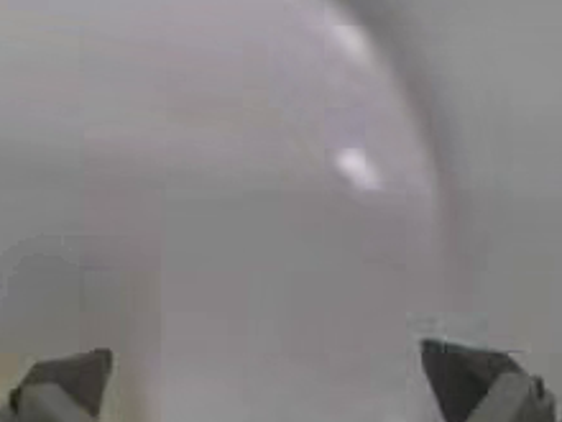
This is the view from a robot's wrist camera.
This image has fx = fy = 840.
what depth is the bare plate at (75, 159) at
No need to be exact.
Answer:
38 cm.
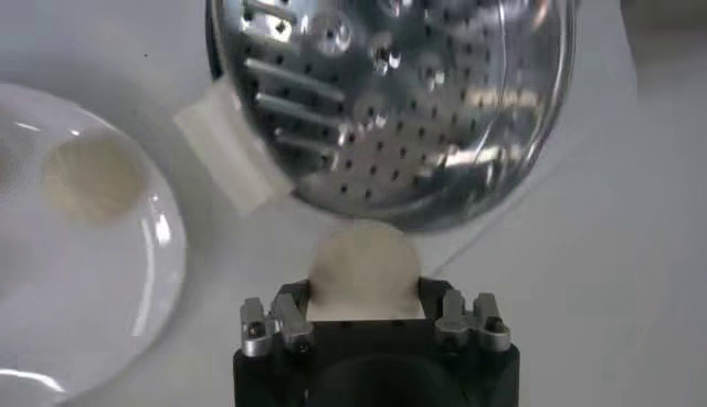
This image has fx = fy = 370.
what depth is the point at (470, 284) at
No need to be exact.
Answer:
59 cm.
